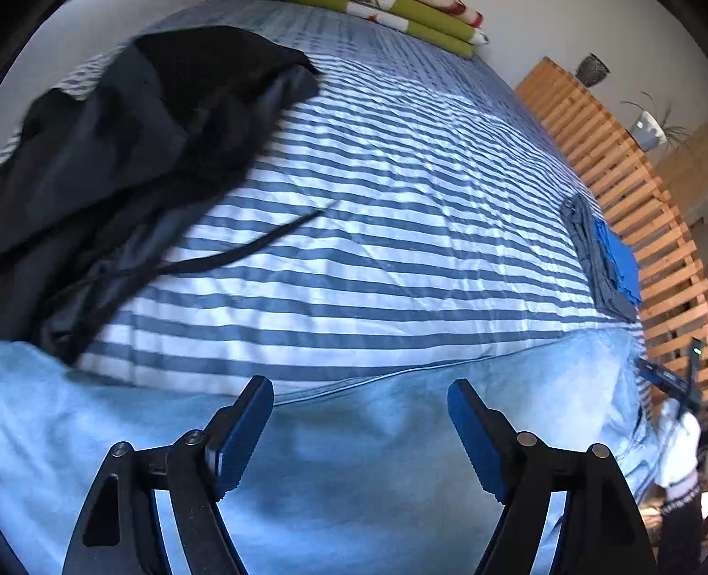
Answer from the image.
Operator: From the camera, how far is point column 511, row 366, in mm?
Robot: I'd estimate 225 millimetres.
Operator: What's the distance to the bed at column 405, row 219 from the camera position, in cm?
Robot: Approximately 26.5 centimetres.
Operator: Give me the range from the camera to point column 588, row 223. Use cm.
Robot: The depth is 37.7 centimetres.
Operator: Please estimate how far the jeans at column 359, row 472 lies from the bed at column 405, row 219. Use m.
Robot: It comes to 0.218 metres.
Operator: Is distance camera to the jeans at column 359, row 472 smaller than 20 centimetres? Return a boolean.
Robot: true
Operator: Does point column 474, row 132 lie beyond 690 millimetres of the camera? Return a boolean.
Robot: false
